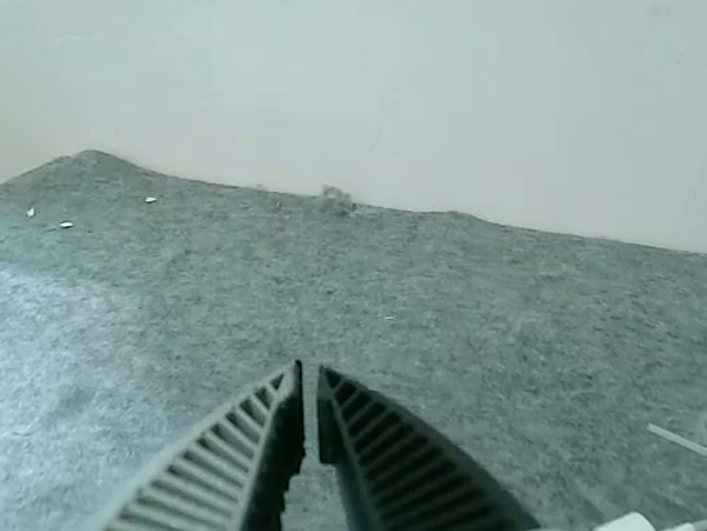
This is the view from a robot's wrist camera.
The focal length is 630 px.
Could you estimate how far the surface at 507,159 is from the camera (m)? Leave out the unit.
0.467
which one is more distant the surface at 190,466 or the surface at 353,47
surface at 353,47
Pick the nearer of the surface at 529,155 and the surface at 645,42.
surface at 645,42
